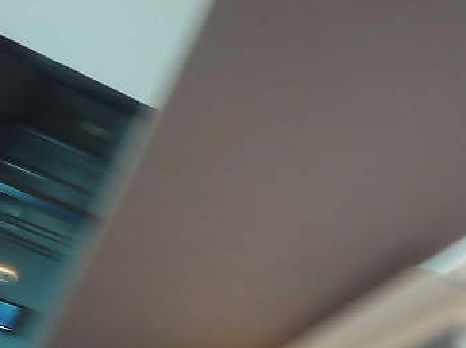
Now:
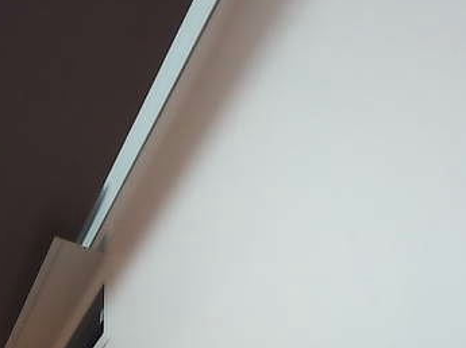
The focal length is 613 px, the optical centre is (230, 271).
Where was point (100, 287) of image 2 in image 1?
[447, 328]
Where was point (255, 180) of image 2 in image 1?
out of view
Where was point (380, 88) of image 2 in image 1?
out of view
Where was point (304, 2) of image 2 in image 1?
out of view
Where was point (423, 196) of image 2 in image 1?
out of view
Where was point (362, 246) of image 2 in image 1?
out of view
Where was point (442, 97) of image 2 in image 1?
out of view
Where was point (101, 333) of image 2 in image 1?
out of view
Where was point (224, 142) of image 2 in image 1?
out of view
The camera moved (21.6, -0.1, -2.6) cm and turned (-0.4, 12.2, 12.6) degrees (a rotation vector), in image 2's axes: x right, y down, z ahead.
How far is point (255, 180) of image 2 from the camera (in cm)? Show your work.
Same point in image 1: out of view, so can't triangulate
Depth ~ 35.9 cm
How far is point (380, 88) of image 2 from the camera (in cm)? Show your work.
Same point in image 1: out of view, so can't triangulate
Depth ~ 26.8 cm
